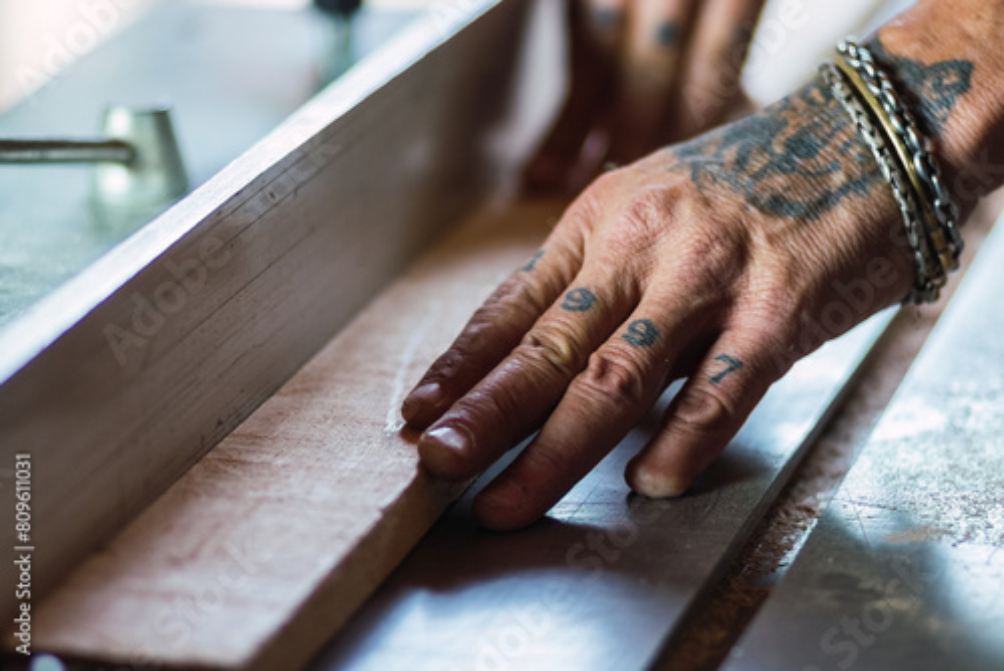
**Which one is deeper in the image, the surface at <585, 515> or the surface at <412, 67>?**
surface at <412, 67>

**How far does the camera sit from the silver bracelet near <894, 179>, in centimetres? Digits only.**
48.2

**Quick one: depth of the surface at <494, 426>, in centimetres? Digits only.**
43.2

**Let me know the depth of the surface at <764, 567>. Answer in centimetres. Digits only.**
43.3

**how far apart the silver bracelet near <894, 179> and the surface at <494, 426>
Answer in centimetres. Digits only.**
13.4

